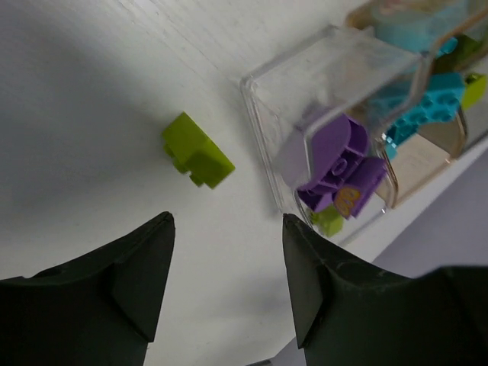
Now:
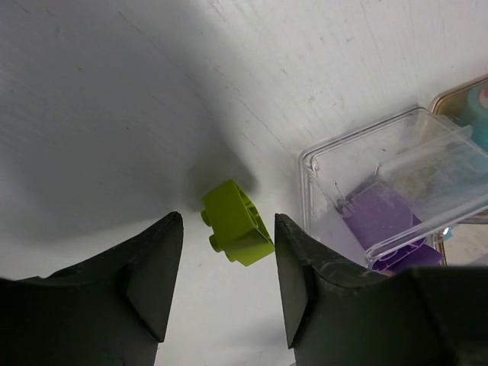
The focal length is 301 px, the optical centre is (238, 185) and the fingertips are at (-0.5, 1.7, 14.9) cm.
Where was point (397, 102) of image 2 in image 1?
[312, 23]
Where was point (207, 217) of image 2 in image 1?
[170, 150]
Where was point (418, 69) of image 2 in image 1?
out of view
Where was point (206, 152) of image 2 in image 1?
[154, 83]
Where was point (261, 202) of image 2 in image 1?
[216, 135]
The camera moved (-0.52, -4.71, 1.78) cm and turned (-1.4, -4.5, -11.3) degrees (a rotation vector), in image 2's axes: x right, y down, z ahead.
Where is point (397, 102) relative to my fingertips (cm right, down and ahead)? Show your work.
Same point in image 1: (312, 23)
Lens distortion: small
Corrected for the turn = (312, 23) rotated by (1.4, 4.5, 11.3) degrees = (371, 30)
Shift in y = 30 − 102 = -72 px
Pixels from centre = 30 − 185 = -155 px
Depth = (focal length × move down − pixels from centre × move ahead) ÷ shift = (301 × (-4.71) − (-155) × 1.78) ÷ (-72) = (-1417.71 − (-275.9)) ÷ (-72) = -1141.81 ÷ (-72) = 15.9 cm
Right of the camera ≈ 8.6 cm
Down from the camera ≈ -4.4 cm
Offset = (right, down, depth) − fingertips = (8.6, -4.4, 15.9) − (-0.5, 1.7, 14.9) = (9.1, -6.1, 1.0) cm
Would the fingertips close on that exact spot? no
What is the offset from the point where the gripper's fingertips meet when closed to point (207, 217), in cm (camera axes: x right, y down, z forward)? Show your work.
Same point in image 1: (170, 150)
Lens distortion: small
Corrected for the turn = (170, 150) rotated by (1.4, 4.5, 11.3) degrees = (203, 133)
Shift in y = 133 − 217 = -84 px
Pixels from centre = 133 − 185 = -52 px
Depth = (focal length × move down − pixels from centre × move ahead) ÷ shift = (301 × (-4.71) − (-52) × 1.78) ÷ (-84) = (-1417.71 − (-92.56)) ÷ (-84) = -1325.15 ÷ (-84) = 15.8 cm
Right of the camera = (x − centre x) × depth ÷ focal length = (207 − 238) × 15.8 ÷ 301 = -1.6 cm
Down from the camera = (y − centre y) × depth ÷ focal length = (217 − 185) × 15.8 ÷ 301 = 1.7 cm
Offset = (right, down, depth) − fingertips = (-1.6, 1.7, 15.8) − (-0.5, 1.7, 14.9) = (-1.1, 0.0, 0.9) cm
Would the fingertips close on that exact spot? maybe
